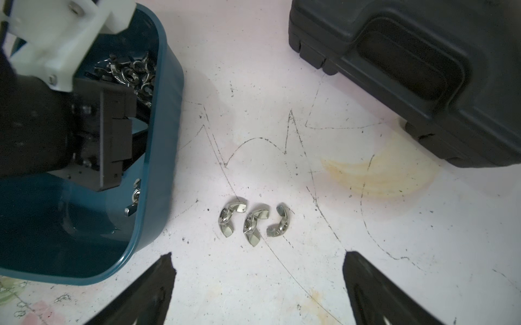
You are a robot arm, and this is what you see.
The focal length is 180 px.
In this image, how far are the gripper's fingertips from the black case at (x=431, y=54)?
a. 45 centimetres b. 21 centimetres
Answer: b
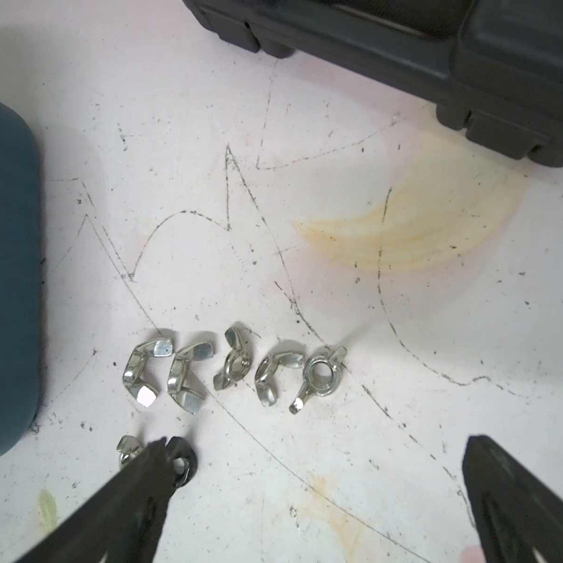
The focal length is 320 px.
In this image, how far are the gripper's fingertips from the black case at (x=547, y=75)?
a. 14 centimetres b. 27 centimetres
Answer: a
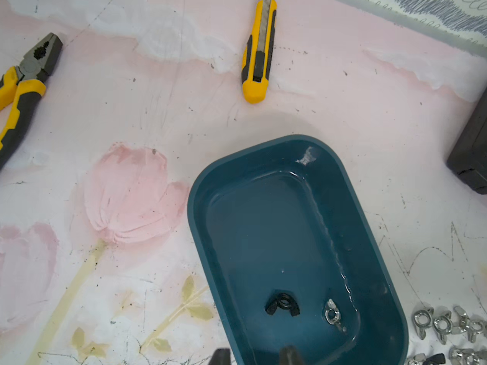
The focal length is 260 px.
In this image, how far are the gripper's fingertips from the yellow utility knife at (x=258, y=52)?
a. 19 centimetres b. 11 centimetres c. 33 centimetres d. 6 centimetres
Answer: c
